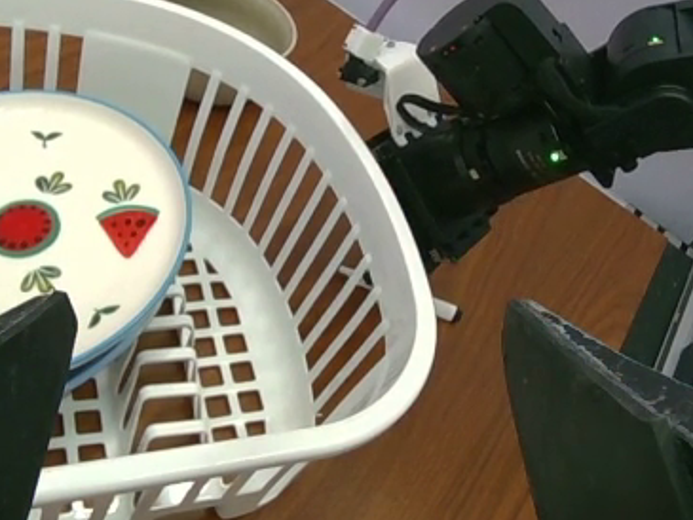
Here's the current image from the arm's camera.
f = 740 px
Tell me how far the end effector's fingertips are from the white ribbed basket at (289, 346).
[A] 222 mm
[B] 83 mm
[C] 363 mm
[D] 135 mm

C

